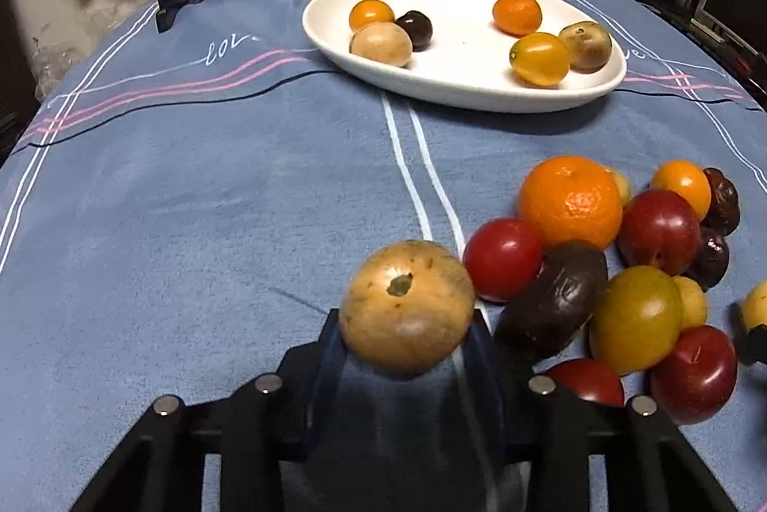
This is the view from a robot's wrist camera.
> Which way, up or down in the image, would the white plate located at (465, 68) have to slide to end up at the orange fruit located at (570, 198)?
Down.
> From the camera's view, to reach the white plate located at (465, 68), which way must the red tomato located at (593, 380) travel horizontally?
Left.
> Suppose the fingers open to 8 centimeters. Is the tan round fruit located at (408, 302) narrow enough to slip between them?
Yes.
> Which way, left or right, should the tan round fruit located at (408, 302) be dragged across the image to reach the red tomato located at (593, 380)?
Right.
> From the camera's view, does the orange fruit located at (570, 198) sit to the right or to the left of the tan round fruit located at (408, 302)?
Right.
> Toward the red tomato located at (593, 380), does the tan round fruit located at (408, 302) need to move up or down in the image?
Down.
> Would you say the white plate located at (465, 68) is closer to the viewer than the orange fruit located at (570, 198), or farther from the viewer?
Farther.
